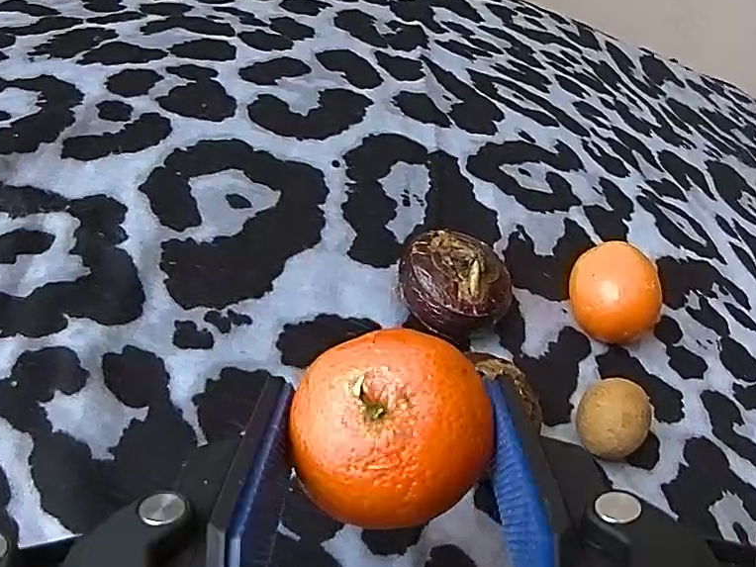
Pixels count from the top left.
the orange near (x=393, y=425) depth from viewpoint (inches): 3.9
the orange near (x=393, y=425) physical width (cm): 3.6
